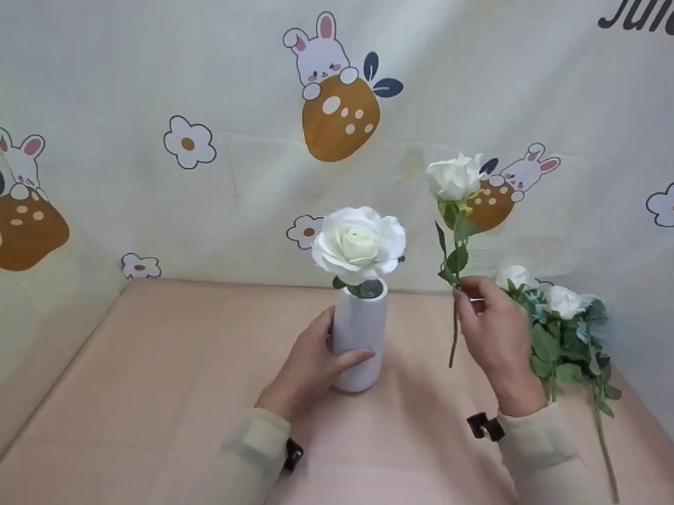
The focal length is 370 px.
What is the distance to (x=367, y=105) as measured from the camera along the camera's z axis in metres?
0.529

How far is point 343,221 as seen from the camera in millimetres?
374

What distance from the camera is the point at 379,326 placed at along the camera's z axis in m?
0.547

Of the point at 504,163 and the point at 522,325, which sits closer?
the point at 522,325

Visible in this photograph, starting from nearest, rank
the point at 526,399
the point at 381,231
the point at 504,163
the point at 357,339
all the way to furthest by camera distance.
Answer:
the point at 381,231 < the point at 526,399 < the point at 357,339 < the point at 504,163

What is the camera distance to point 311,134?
582 mm

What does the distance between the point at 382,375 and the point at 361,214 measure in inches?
14.93

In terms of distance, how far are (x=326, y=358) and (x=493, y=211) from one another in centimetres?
42.3

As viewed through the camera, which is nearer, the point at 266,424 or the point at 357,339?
the point at 266,424

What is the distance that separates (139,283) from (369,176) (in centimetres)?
55.0

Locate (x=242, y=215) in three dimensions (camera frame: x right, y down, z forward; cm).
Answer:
(-18.4, -7.1, 71.2)

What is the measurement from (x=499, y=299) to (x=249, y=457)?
0.354m

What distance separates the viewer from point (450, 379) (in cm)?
65.3

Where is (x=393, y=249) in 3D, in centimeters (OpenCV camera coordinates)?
(5.8, -0.3, 37.6)

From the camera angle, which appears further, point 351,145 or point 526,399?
point 351,145

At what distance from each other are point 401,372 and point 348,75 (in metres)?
0.502

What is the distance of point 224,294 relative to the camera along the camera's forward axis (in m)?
0.797

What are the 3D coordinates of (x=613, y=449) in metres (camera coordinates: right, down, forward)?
(0.429, 0.304, 0.563)

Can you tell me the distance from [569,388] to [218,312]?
0.677m

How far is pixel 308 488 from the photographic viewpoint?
0.494 metres

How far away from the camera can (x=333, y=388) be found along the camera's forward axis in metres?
0.621

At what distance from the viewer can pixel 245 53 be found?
52.0 centimetres

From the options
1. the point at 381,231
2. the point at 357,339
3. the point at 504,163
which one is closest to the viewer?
the point at 381,231
